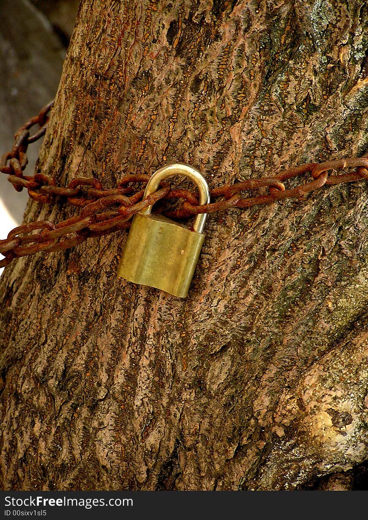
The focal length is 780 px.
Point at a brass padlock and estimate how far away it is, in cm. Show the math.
Location: (164, 241)
Endpoints: (153, 286), (185, 165)
Size in the image = sqrt((185 - 153)**2 + (286 - 165)**2) = 125 px
Actual size ~ 7.0 cm
Distance from the camera = focal length * actual size / size in the image = 780 * 7.0 / 125 = 43.7 cm
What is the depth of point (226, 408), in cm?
45.8
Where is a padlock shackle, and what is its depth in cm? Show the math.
Location: (192, 177)
Endpoints: (155, 172), (208, 203)
Size in the image = sqrt((208 - 155)**2 + (203 - 172)**2) = 61 px
Actual size ~ 3.4 cm
Distance from the camera = focal length * actual size / size in the image = 780 * 3.4 / 61 = 43.5 cm
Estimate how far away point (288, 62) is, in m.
0.42
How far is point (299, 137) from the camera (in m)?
0.43
